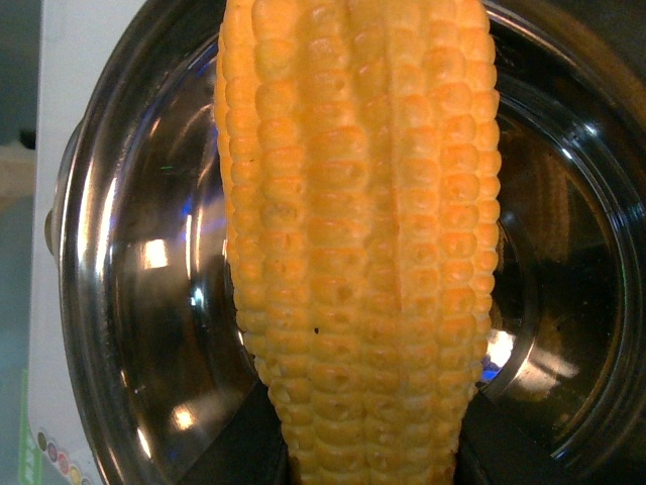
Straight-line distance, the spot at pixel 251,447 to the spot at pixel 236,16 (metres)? Best guess: 0.066 meters.
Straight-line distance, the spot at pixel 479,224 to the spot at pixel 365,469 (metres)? Best guess: 0.044 meters.
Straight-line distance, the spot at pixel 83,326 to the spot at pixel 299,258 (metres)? Best guess: 0.146 meters.
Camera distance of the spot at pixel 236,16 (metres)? The depth is 0.061 meters.
